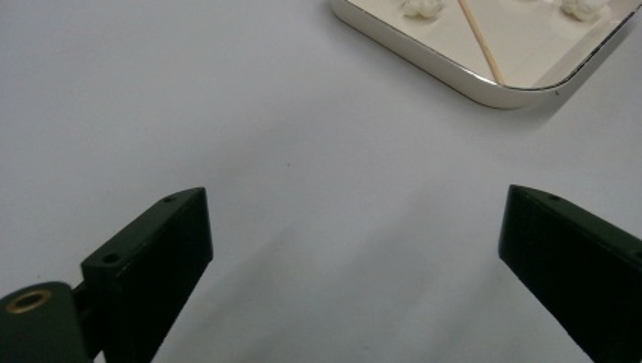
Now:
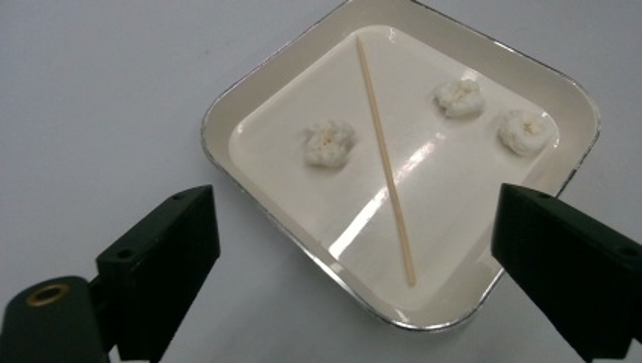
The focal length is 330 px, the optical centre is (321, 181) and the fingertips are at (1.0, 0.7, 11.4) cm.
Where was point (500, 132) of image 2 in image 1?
[564, 3]
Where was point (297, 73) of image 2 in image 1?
out of view
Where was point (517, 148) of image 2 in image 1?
[579, 11]
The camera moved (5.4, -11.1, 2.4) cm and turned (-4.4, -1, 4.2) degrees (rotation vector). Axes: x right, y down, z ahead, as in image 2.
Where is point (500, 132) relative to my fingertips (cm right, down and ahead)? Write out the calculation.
In image 1: (564, 3)
Lens distortion: small
Corrected for the turn = (564, 3) rotated by (4.4, 1, -4.2) degrees = (570, -53)
Shift in y = -53 - 132 = -185 px
Pixels from centre = -53 - 181 = -234 px
Depth = (focal length · move down - pixels from centre · move ahead) / shift = (330 · (-11.1) - (-234) · 2.4) / (-185) = (-3663 - (-561.6)) / (-185) = -3101.4 / (-185) = 16.8 cm
Right of the camera = (x - centre x) · depth / focal length = (500 - 321) · 16.8 / 330 = 9.1 cm
Down from the camera = (y - centre y) · depth / focal length = (132 - 181) · 16.8 / 330 = -2.5 cm
Offset = (right, down, depth) - fingertips = (9.1, -2.5, 16.8) - (1.0, 0.7, 11.4) = (8.1, -3.2, 5.4) cm
If I closed now, would that point be between the fingertips? no
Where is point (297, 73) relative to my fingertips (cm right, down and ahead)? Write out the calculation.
In image 1: out of view, so can't triangulate
Depth ≈ 19.3 cm
Right of the camera = (x - centre x) · depth / focal length = (297 - 321) · 19.3 / 330 = -1.4 cm
Down from the camera = (y - centre y) · depth / focal length = (73 - 181) · 19.3 / 330 = -6.3 cm
Offset = (right, down, depth) - fingertips = (-1.4, -6.3, 19.3) - (1.0, 0.7, 11.4) = (-2.4, -7.0, 7.9) cm
If I closed now, would that point be between the fingertips? no
